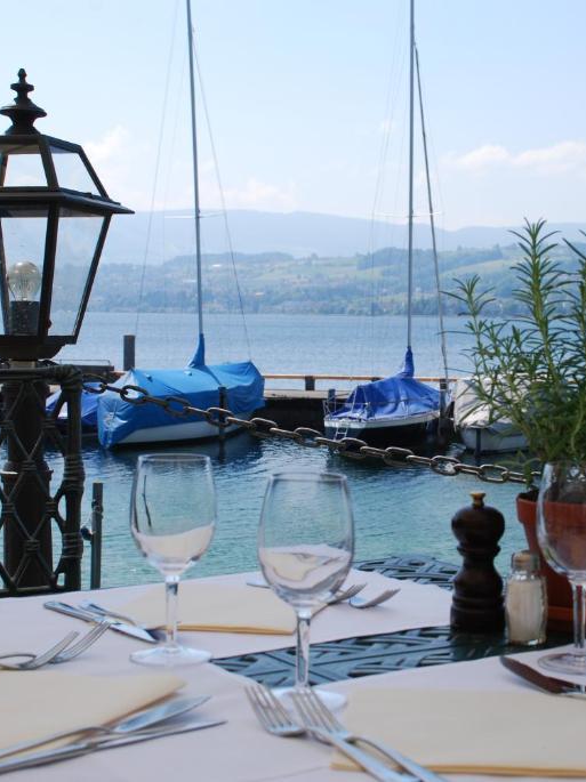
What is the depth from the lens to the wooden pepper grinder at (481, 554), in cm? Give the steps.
Edges: (478, 492), (477, 635)
Actual size across the view ≈ 20.7 cm
Size in the image = sqrt((478 - 477)^2 + (635 - 492)^2) = 143 px
Focal length ≈ 1190 px
Distance from the camera = focal length * actual size / size in the image = 1190 * 20.7 / 143 = 172.3 cm
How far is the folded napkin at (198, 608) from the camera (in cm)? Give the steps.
Edges: (123, 607), (294, 617)
Actual size across the view ≈ 25.7 cm
Size in the image = sqrt((294 - 123)^2 + (617 - 607)^2) = 171 px
Distance from the camera = focal length * actual size / size in the image = 1190 * 25.7 / 171 = 178.8 cm
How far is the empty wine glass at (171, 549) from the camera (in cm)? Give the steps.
Edges: (173, 452), (173, 666)
Actual size across the view ≈ 27.0 cm
Size in the image = 666 - 452 = 214 px
Distance from the camera = focal length * actual size / size in the image = 1190 * 27.0 / 214 = 150.1 cm
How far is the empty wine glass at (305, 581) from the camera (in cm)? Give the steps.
Edges: (289, 471), (289, 701)
Actual size across the view ≈ 25.0 cm
Size in the image = 701 - 471 = 230 px
Distance from the camera = focal length * actual size / size in the image = 1190 * 25.0 / 230 = 129.3 cm
